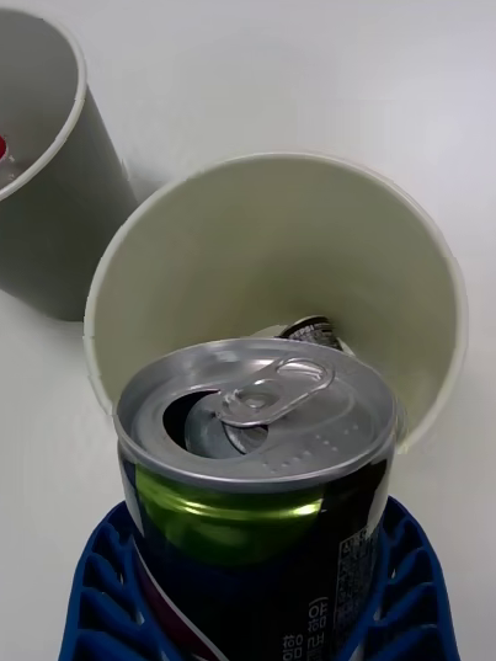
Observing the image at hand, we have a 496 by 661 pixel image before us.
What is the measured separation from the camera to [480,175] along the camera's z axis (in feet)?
1.72

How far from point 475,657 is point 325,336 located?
28.7cm

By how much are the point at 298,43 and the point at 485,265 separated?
14.95 inches

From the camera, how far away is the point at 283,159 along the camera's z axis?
293mm

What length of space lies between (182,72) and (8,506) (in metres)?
0.56

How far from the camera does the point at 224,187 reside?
31.0 centimetres

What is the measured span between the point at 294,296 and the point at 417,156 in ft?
0.81

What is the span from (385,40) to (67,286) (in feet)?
1.63

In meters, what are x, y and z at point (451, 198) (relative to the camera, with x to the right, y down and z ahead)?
(0.220, -0.142, 0.520)

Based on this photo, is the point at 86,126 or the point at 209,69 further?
the point at 209,69

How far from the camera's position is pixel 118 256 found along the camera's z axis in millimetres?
284

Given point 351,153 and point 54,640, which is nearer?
point 54,640

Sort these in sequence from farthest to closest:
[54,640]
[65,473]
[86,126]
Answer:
[65,473], [54,640], [86,126]

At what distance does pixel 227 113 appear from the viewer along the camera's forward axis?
60.8 cm

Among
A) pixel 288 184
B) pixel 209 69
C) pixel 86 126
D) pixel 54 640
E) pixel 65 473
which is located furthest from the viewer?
pixel 209 69

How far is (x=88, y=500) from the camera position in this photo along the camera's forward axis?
1.502ft

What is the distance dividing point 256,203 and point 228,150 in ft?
0.97

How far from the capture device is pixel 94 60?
0.67 metres

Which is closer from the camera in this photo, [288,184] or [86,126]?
[288,184]

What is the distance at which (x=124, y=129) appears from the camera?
2.034 feet

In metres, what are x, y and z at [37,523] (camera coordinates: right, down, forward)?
(-0.199, 0.183, 0.453)

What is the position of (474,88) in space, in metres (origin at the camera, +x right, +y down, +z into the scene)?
(0.266, -0.285, 0.564)

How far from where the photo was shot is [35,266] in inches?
15.62
